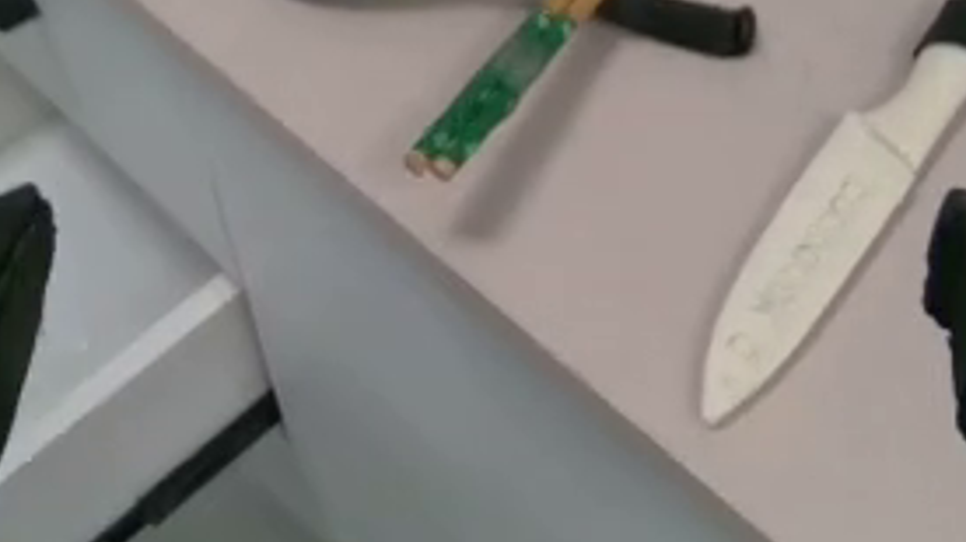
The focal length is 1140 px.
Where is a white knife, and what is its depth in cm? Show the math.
Position in the image: (838, 204)
Endpoints: (819, 154), (895, 209)
Apparent span = √((895 - 819)² + (209 - 154)²) = 94 px
Real span ≈ 2.6 cm
Depth = focal length × real span / apparent span = 1140 × 2.6 / 94 = 31.5 cm
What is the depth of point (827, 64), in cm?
36.1
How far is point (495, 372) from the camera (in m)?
0.396
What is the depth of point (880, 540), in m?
0.284
